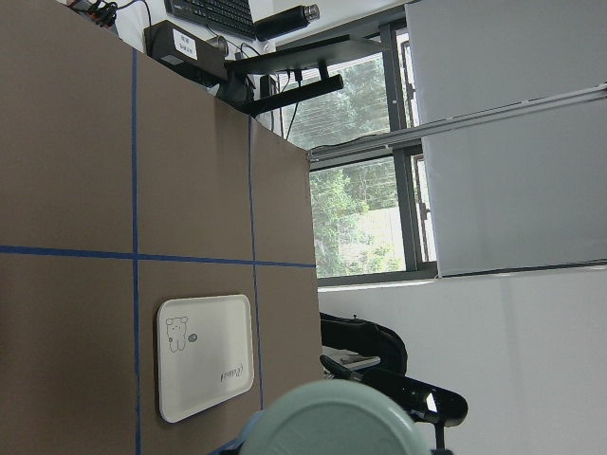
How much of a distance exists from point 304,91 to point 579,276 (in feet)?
4.995

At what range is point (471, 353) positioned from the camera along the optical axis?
6.911 feet

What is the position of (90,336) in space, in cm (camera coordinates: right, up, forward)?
(-32.8, -16.4, 67.7)

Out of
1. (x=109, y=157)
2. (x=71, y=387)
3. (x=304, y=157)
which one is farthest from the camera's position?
(x=304, y=157)

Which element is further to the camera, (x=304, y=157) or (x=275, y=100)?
(x=304, y=157)

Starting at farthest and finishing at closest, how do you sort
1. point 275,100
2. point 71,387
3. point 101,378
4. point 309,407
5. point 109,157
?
point 275,100 > point 109,157 > point 101,378 > point 71,387 > point 309,407

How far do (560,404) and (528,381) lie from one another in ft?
0.487

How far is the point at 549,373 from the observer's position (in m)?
1.955

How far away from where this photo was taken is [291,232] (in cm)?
133.9

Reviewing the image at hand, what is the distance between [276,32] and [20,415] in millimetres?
1309

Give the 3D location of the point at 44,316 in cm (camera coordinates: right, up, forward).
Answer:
(-36.3, -12.2, 61.5)

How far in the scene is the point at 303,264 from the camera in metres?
1.386

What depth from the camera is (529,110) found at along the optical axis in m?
1.324

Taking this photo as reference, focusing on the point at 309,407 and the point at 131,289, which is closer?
the point at 309,407

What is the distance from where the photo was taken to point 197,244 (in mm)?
933

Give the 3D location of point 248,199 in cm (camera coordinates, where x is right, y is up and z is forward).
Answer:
(-14.3, 7.7, 113.2)

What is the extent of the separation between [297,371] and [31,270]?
829 mm

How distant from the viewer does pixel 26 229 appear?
60.6 cm

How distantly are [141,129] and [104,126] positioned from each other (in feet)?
0.280

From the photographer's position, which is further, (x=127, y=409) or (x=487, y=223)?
(x=487, y=223)

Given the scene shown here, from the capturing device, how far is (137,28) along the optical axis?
97.7cm

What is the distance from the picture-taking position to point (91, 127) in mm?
722

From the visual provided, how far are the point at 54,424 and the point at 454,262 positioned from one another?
2040mm
